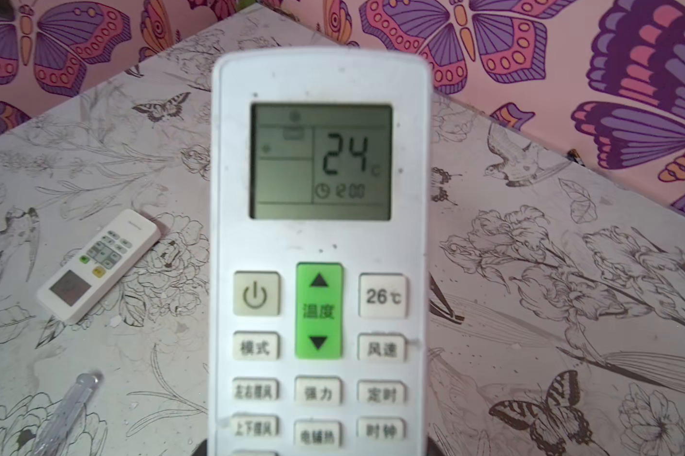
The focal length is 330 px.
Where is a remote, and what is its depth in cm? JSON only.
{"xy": [320, 116], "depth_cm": 8.0}
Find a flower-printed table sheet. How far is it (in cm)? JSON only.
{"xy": [607, 389], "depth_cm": 29.0}
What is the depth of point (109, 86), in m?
0.54
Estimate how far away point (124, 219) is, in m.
0.38
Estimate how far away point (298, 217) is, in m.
0.08
